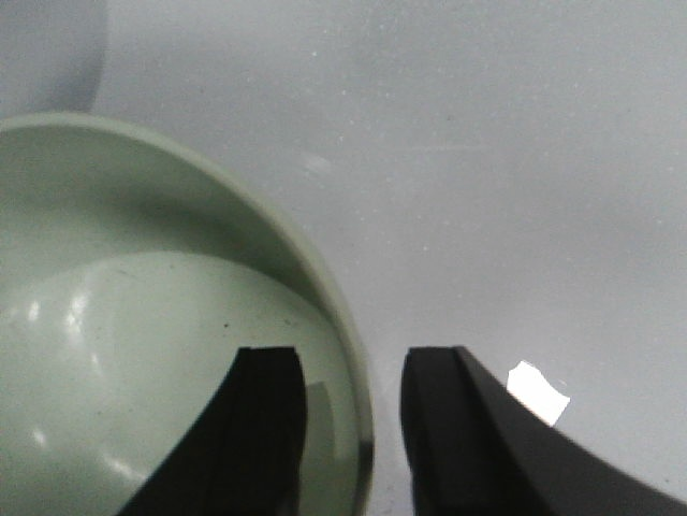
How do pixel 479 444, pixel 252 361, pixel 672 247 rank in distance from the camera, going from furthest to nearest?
pixel 672 247
pixel 252 361
pixel 479 444

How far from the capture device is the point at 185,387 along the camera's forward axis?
6.79 inches

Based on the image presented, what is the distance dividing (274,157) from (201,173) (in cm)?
2.9

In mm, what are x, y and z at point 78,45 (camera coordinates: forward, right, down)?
(170, -83, -64)

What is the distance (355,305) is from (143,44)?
10.5cm

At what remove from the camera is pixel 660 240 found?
5.76 inches

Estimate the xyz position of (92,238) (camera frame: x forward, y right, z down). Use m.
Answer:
(0.160, -0.074, -0.002)

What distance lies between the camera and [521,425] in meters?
0.08

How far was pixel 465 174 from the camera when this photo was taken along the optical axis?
15.3 centimetres

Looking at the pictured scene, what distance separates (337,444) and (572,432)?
0.07 metres

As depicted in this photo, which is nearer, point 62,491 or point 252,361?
point 252,361

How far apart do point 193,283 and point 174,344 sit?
0.02 meters

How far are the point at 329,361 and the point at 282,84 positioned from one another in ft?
0.28

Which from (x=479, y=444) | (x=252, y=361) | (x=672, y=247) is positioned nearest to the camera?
(x=479, y=444)

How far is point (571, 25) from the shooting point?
0.469 ft

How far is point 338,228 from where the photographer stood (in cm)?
16.2

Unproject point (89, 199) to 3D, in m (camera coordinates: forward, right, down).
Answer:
(0.147, -0.069, -0.013)

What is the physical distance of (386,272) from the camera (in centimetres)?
16.2

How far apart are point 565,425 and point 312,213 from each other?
9.8 cm

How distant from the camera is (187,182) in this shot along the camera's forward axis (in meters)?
0.14

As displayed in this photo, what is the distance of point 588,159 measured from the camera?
147 millimetres

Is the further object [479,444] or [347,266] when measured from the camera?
[347,266]

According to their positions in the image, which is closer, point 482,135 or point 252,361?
point 252,361
